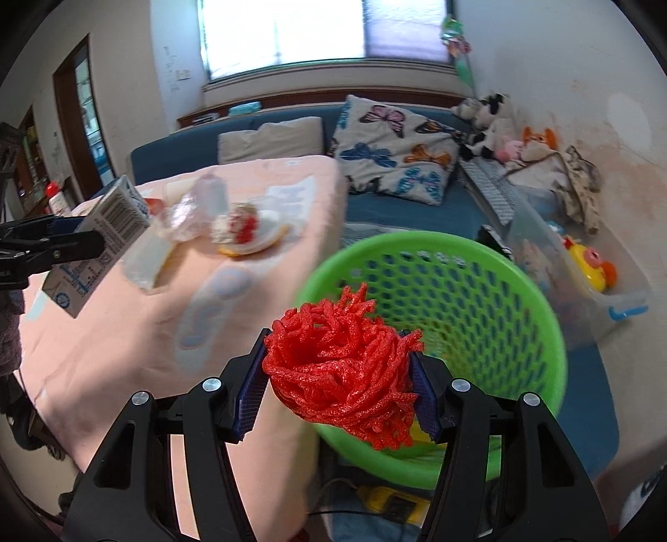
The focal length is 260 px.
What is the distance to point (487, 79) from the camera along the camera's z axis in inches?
36.66

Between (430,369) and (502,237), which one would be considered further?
(502,237)

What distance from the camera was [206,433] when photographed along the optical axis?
0.167 feet

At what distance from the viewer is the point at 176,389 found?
0.183m

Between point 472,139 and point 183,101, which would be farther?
point 183,101

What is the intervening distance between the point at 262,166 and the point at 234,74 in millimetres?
1862

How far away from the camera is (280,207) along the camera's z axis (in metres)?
0.407

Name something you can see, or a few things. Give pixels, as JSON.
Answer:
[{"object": "red net", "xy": [346, 366]}]

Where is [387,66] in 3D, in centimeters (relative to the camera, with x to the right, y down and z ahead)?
(37.8, -147.2, 141.8)

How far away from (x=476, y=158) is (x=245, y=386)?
1.247m

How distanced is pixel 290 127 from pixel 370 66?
971mm

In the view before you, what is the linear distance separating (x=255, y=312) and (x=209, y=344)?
0.059m

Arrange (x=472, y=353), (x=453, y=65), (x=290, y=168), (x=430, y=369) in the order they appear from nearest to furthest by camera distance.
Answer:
1. (x=430, y=369)
2. (x=472, y=353)
3. (x=290, y=168)
4. (x=453, y=65)

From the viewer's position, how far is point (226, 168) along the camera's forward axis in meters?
0.594

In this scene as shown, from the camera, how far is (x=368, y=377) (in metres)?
0.083

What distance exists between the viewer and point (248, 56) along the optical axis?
58.04 inches

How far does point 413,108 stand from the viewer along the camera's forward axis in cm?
107.8

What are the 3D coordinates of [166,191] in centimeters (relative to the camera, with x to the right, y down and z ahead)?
(-31.6, -14.5, 38.9)
